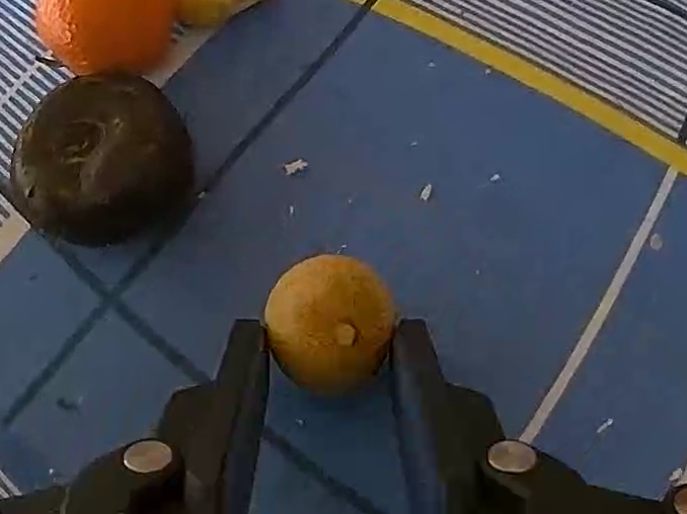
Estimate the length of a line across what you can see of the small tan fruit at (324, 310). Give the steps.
Physical size ≈ 2.6 cm
Endpoints: (300, 261), (362, 384)
Size in the image = √((362 - 300)² + (384 - 261)²) = 138 px
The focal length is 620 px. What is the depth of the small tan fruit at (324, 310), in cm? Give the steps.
Distance from the camera = focal length · physical size / size in the image = 620 · 2.6 / 138 = 11.7 cm
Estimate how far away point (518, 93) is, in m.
0.15
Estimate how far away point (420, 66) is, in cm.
16.2
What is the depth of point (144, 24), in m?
0.15
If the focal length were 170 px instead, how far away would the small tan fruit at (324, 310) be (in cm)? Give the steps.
Distance from the camera = focal length · physical size / size in the image = 170 · 2.6 / 138 = 3.2 cm
